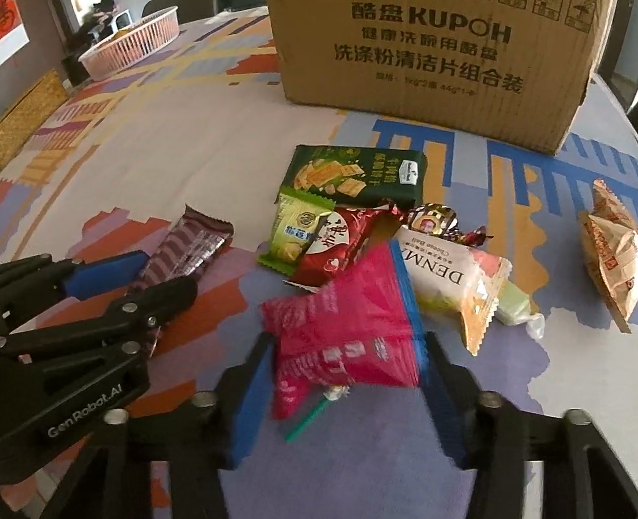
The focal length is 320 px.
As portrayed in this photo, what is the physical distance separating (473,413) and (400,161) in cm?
15.1

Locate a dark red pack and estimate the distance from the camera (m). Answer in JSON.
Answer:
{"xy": [337, 248], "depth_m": 0.144}

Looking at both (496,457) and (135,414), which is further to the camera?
(135,414)

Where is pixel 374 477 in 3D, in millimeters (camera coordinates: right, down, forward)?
(20, 89, 105)

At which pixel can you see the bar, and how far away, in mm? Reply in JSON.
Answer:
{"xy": [194, 243], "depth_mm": 172}

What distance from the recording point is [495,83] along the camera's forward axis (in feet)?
0.53

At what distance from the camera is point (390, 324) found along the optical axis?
96 millimetres

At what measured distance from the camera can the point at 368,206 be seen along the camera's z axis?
17.2 cm

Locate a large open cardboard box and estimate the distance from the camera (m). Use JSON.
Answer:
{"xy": [434, 54], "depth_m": 0.163}

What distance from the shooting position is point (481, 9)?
122 millimetres

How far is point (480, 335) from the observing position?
0.373 ft

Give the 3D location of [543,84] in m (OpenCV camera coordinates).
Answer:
(0.141, -0.114, 0.142)

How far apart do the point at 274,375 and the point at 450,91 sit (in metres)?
0.20

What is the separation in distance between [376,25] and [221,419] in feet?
0.73

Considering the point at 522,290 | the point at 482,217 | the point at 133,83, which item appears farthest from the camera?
the point at 133,83

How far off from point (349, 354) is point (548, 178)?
19.2cm

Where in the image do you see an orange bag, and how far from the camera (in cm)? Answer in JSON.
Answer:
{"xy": [616, 253], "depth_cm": 10.3}

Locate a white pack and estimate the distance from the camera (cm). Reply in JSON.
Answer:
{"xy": [460, 279], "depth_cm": 11.8}

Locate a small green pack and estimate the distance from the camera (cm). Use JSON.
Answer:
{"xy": [296, 233], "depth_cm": 15.4}

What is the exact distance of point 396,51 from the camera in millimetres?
174

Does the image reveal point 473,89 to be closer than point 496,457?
No

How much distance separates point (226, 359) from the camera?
0.466ft

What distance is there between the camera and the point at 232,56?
1.194 ft
